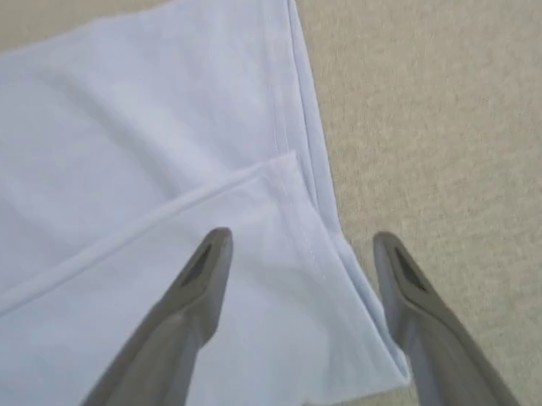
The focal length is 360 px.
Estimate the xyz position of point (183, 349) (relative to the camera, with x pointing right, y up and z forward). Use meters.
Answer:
(-0.017, -0.028, 0.070)

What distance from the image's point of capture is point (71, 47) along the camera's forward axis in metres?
0.285

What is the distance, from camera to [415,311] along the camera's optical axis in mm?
78

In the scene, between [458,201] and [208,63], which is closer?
[458,201]

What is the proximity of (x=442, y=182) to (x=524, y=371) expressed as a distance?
0.284 ft

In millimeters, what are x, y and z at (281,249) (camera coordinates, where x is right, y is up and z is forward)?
(6, -23, 178)

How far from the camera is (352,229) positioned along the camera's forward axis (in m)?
0.175

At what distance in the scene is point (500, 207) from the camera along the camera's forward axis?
16.0cm

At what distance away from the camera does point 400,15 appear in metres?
0.205

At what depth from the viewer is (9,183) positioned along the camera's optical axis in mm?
252

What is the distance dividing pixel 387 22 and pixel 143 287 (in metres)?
0.202

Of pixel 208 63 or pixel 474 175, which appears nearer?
pixel 474 175

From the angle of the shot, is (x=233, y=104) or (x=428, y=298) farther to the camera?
(x=233, y=104)

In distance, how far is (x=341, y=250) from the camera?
0.562ft

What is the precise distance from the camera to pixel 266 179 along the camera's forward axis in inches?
7.47

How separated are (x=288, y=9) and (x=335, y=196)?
0.132 meters

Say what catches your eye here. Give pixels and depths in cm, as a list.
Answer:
- hem (304, 238): 17.5 cm

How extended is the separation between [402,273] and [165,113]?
0.614 feet
